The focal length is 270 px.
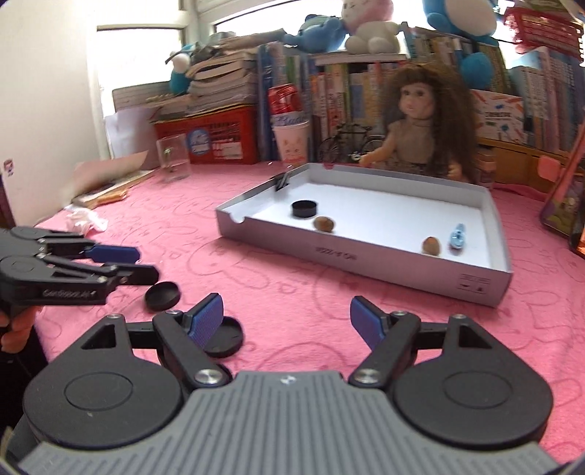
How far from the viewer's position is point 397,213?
1.115 ft

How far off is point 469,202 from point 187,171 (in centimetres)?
59.2

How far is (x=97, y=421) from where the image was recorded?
0.112 ft

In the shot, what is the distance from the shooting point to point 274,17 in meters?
0.689

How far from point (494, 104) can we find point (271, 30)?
537 mm

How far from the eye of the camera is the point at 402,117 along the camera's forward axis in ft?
1.430

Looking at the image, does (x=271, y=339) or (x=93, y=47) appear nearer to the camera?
(x=271, y=339)

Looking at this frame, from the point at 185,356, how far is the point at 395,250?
179mm

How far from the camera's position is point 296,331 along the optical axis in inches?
7.30

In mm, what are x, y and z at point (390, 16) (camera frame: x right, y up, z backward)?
(243, 518, -467)

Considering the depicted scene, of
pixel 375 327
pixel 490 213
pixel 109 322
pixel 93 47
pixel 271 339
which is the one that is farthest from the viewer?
pixel 93 47

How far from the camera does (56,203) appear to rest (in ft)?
1.736

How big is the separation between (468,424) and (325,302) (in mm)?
175

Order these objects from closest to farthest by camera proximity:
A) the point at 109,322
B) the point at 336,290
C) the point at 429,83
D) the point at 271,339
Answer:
the point at 109,322
the point at 271,339
the point at 336,290
the point at 429,83

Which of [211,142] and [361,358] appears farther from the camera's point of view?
[211,142]

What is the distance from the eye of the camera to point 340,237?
0.744ft

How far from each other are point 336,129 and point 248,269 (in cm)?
45.2

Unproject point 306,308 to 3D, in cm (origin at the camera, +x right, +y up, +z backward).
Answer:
(1.4, -5.9, -20.4)

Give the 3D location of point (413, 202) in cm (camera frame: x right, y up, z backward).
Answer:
(18.1, 4.3, -36.5)

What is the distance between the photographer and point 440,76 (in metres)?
0.338

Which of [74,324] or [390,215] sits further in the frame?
[390,215]

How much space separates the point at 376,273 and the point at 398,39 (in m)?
0.566

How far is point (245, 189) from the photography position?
1.573 ft
